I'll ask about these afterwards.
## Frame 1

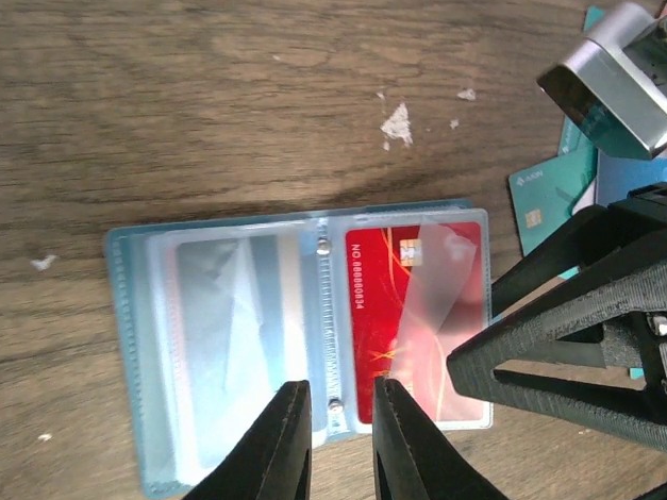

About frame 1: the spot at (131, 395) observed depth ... 15.3 centimeters
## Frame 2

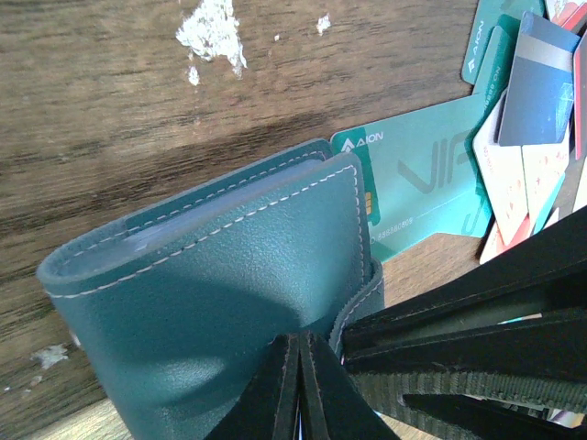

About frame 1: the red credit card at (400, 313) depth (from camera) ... 17.1 centimeters
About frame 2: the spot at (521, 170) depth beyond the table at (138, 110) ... 11.2 centimeters
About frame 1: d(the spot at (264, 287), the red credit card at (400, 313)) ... 5.6 centimeters
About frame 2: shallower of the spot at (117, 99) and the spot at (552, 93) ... the spot at (117, 99)
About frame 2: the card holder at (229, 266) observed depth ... 7.7 centimeters
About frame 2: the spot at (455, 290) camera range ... 9.3 centimeters
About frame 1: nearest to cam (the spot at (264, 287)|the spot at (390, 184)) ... the spot at (264, 287)
